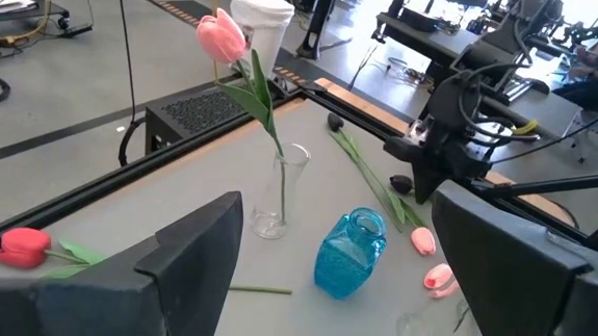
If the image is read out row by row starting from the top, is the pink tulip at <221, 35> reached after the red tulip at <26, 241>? No.
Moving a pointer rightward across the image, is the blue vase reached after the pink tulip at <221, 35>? Yes.
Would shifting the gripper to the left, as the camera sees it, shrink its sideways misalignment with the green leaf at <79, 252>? Yes.
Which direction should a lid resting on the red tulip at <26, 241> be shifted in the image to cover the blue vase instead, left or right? Right.
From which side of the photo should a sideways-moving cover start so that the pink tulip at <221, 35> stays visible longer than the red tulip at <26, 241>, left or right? Left.
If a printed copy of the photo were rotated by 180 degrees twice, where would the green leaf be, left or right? Left.
